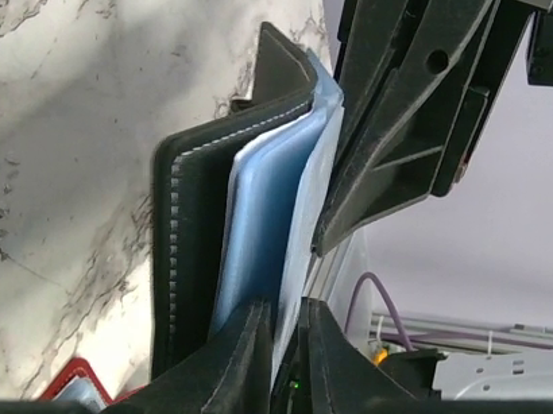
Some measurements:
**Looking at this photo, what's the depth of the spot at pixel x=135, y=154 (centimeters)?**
26.7

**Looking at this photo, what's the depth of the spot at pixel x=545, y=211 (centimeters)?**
62.0

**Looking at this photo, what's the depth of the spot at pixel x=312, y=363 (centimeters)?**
9.4

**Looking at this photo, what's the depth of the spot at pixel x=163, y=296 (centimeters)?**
11.8

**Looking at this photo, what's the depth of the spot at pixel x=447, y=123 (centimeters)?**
21.9

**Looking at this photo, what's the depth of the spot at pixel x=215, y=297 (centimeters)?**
12.7

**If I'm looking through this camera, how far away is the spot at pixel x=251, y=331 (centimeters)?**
11.3

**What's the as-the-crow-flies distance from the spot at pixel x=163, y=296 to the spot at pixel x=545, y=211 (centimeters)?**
61.3

